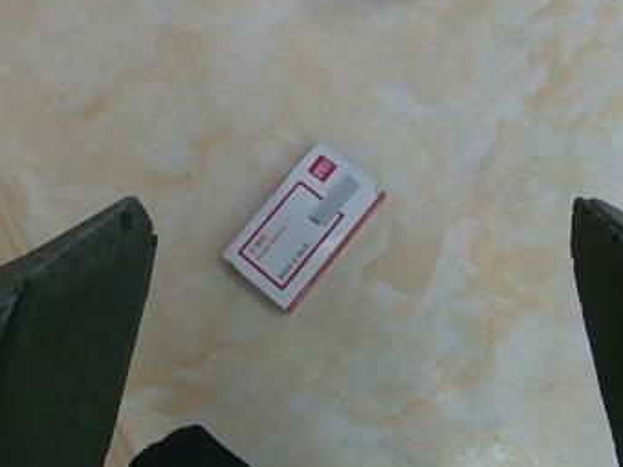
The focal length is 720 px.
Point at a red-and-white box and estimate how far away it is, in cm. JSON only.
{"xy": [325, 200], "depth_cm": 31.9}
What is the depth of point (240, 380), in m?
0.309
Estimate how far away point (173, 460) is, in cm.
29.7
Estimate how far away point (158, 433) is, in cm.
30.3
